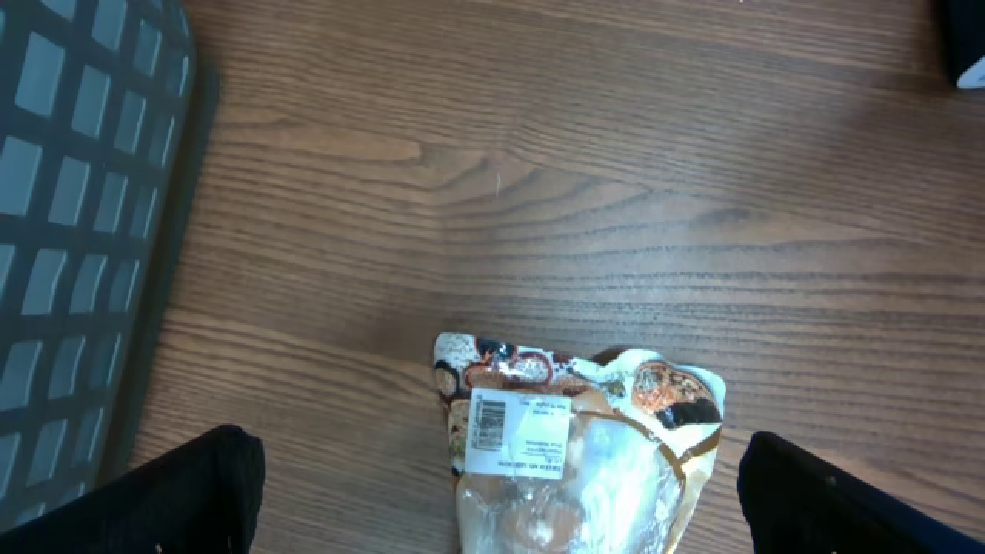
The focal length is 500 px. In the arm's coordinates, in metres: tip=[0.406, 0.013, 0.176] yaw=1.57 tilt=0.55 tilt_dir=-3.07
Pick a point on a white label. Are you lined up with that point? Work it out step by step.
White label: pixel (517, 422)
Spot straight below the gripper: (506, 375)
Gap right in the picture ≈ 0.006 m
Gap up in the picture ≈ -0.022 m
Picture right, in the arm's axes = (cos(yaw), sin(yaw)) = (cos(1.57), sin(1.57)) = (0.001, 1.000)
Picture up, in the arm's axes = (-sin(yaw), cos(yaw)) = (-1.000, 0.001)
Move = gap right × picture right + gap up × picture up = 0.006 × (0.001, 1.000) + (-0.022) × (-1.000, 0.001) = (0.022, 0.006) m
New position = tip + move = (0.406, 0.013) + (0.022, 0.006) = (0.428, 0.019) m
Length of the move = √(0.022² + 0.006²) = 0.023 m
Lined up (within 0.02 m)? 0.023 ≥ 0.02, so no
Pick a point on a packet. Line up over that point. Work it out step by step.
Packet: pixel (582, 437)
Spot straight below the gripper: (506, 375)
Gap right in the picture ≈ 0.038 m
Gap up in the picture ≈ -0.030 m
Picture right, in the arm's axes = (cos(yaw), sin(yaw)) = (cos(1.57), sin(1.57)) = (0.001, 1.000)
Picture up, in the arm's axes = (-sin(yaw), cos(yaw)) = (-1.000, 0.001)
Move = gap right × picture right + gap up × picture up = 0.038 × (0.001, 1.000) + (-0.030) × (-1.000, 0.001) = (0.030, 0.038) m
New position = tip + move = (0.406, 0.013) + (0.030, 0.038) = (0.436, 0.051) m
Length of the move = √(0.030² + 0.038²) = 0.048 m
Already lined up (within 0.02 m)? 0.048 ≥ 0.02, so no
